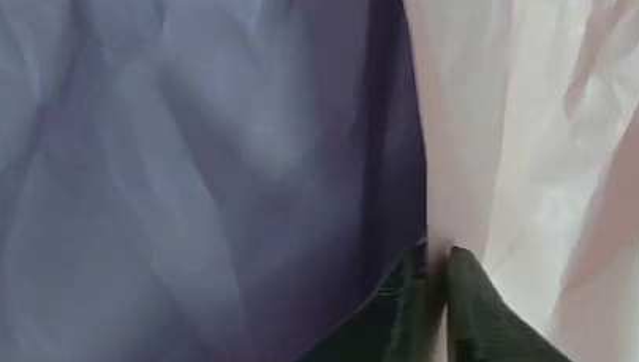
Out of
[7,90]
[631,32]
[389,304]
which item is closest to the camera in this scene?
[389,304]

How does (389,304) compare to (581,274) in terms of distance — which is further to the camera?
(581,274)

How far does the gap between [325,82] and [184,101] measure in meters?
0.034

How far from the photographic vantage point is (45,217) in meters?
0.149

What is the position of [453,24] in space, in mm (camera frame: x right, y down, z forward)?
(30, -35, 151)

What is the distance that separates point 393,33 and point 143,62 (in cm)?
6.1

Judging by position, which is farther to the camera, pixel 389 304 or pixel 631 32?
pixel 631 32

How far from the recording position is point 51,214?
15.0cm

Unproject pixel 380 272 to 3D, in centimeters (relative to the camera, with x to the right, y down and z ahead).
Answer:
(1.7, 2.6, 19.1)

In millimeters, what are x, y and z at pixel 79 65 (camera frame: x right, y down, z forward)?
(-46, -23, 144)

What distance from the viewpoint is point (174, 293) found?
170 mm

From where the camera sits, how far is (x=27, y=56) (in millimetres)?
139

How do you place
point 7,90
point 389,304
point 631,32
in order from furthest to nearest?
1. point 631,32
2. point 7,90
3. point 389,304

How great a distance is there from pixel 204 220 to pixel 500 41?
81 millimetres

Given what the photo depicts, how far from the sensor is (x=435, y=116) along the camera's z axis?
15.3cm

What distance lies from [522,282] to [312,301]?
5.6 centimetres

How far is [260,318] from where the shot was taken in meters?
0.181

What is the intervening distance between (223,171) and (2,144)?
4.5cm

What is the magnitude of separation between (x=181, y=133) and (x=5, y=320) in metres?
0.052

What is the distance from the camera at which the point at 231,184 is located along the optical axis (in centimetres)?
16.8

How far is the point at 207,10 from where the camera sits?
157 millimetres

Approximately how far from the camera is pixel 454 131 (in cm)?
15.5

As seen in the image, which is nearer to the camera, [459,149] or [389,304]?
[389,304]
